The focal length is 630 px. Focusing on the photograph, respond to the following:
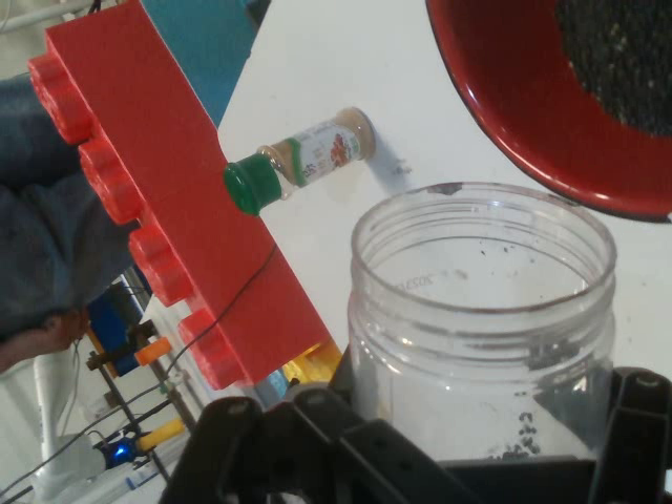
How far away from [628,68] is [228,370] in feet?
2.54

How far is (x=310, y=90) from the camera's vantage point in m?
0.47

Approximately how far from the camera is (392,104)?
39.6 centimetres

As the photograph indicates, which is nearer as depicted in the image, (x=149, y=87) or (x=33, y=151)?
(x=149, y=87)

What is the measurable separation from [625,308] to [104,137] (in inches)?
31.23

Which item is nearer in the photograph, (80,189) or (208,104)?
(208,104)

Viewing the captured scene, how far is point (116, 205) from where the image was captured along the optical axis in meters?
0.93

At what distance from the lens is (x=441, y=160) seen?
0.38 meters

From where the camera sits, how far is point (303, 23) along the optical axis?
436mm

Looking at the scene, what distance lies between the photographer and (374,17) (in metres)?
0.37

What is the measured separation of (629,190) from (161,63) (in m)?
0.87

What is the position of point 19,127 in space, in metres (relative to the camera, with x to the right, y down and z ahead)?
(-0.516, -0.198, 1.033)

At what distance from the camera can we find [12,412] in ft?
11.51

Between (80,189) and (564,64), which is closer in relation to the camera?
(564,64)

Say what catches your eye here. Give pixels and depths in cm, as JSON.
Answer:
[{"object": "green cap", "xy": [253, 185], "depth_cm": 39.0}]

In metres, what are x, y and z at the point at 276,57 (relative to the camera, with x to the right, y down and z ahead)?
(-0.049, -0.149, 0.491)

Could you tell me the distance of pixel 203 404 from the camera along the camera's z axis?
2039 millimetres

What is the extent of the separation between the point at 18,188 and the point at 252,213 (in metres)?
0.79
